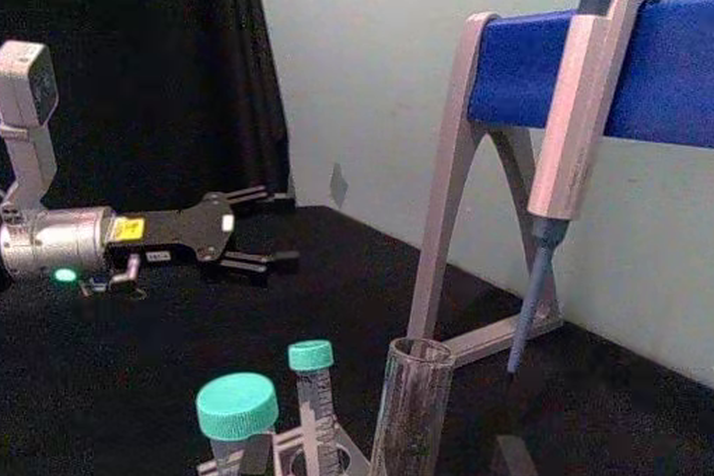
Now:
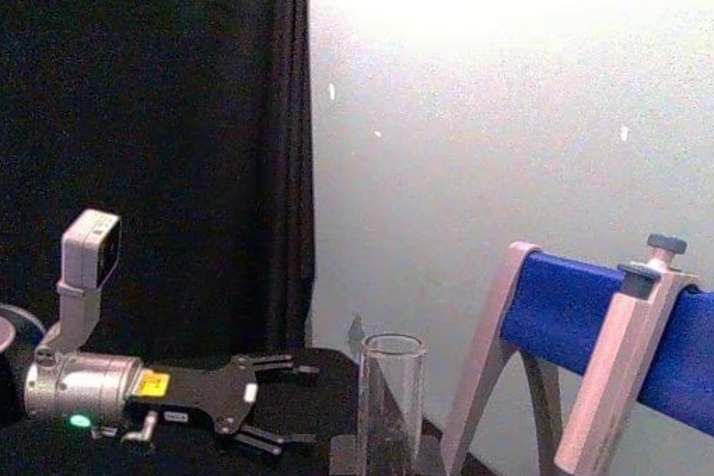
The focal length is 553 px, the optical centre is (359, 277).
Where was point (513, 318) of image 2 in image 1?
[478, 95]
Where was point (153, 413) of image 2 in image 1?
[135, 256]
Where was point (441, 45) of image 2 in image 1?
out of view
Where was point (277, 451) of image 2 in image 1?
[263, 269]
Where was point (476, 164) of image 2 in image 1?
out of view
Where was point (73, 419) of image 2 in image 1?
[57, 274]
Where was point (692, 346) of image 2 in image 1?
[656, 59]
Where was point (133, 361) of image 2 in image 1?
[103, 210]
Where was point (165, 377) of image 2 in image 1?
[140, 221]
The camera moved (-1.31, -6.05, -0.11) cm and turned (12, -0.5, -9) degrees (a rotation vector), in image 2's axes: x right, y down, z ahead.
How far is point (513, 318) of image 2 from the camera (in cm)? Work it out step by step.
Match in image 1: (478, 95)
Lens distortion: small
With the camera's turn undone = (478, 95) rotated by (-12, 0.5, 9) degrees = (495, 236)
Parallax in y = 236 - 318 = -82 px
Pixels from centre = 236 - 277 = -41 px
Depth = (focal length * move down - pixels from centre * move ahead) / parallax = (553 * (-6.05) - (-41) * (-0.11)) / (-82) = (-3345.65 - 4.51) / (-82) = -3350.16 / (-82) = 40.9 cm
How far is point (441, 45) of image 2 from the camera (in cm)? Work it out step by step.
Match in image 1: out of view, so can't triangulate
Depth by eye ≈ 66.4 cm
